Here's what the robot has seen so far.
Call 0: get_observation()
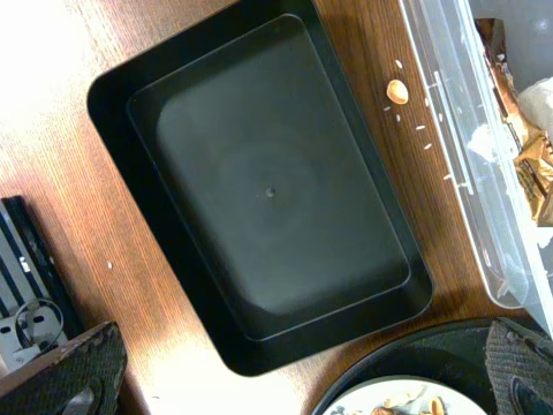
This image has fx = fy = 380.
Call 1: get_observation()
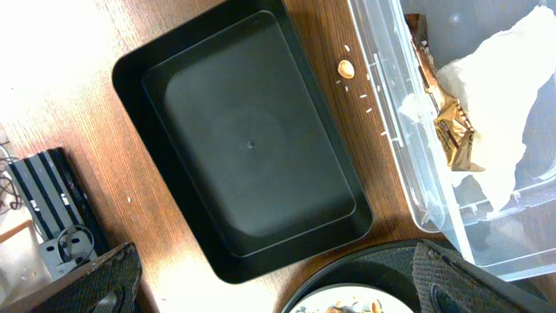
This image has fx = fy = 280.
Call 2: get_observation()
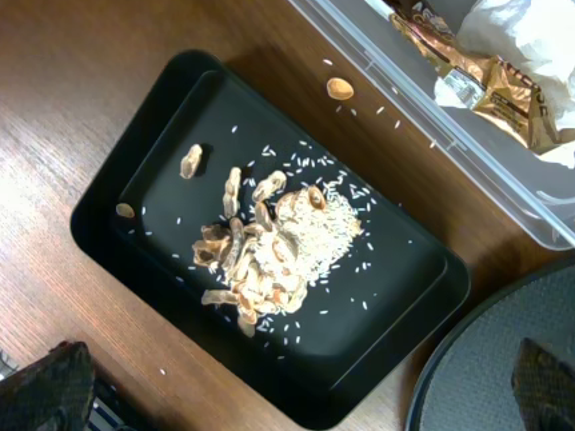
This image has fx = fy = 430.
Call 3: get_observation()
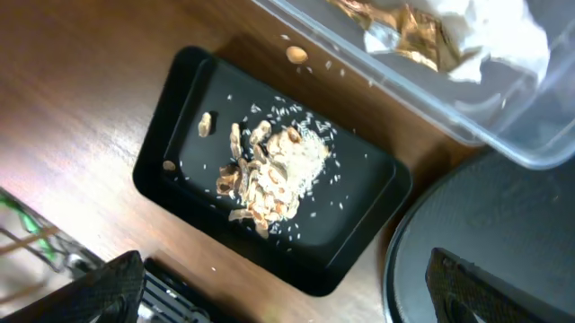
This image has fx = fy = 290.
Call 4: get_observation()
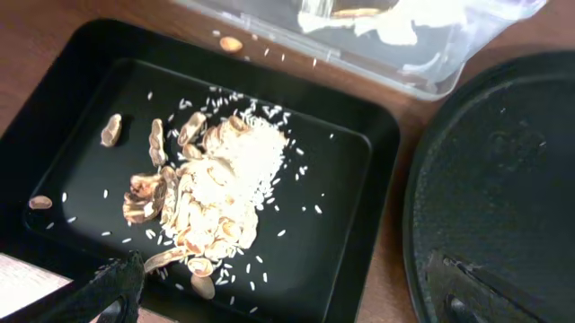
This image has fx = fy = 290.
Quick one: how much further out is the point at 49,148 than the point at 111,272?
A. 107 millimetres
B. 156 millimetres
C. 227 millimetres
B
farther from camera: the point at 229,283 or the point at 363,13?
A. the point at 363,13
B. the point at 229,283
A
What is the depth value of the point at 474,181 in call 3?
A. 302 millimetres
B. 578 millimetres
A
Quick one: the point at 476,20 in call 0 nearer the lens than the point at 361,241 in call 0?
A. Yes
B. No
A
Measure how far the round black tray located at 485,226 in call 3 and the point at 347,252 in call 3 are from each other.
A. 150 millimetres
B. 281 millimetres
A
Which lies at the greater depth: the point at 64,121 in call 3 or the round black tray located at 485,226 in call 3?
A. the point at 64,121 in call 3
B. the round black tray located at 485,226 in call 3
A
